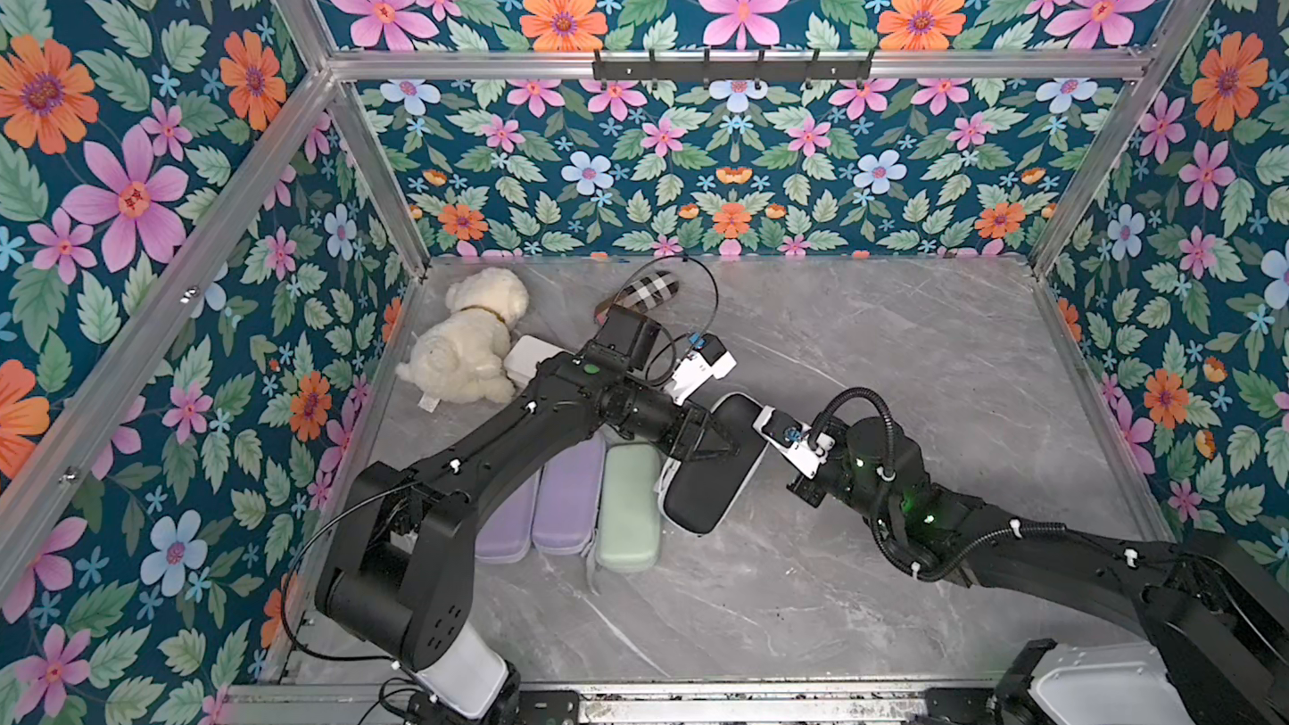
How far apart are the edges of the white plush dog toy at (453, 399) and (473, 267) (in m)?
0.222
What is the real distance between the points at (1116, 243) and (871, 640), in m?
0.745
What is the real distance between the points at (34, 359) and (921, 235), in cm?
121.3
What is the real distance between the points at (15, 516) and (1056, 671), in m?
0.904
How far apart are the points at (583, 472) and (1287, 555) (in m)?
0.868
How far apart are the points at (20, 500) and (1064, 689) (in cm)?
90.2
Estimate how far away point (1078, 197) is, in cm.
113.3
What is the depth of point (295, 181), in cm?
91.4
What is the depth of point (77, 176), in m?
0.598
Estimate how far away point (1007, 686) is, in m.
0.666
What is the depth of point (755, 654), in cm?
81.0
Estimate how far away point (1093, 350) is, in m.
1.126
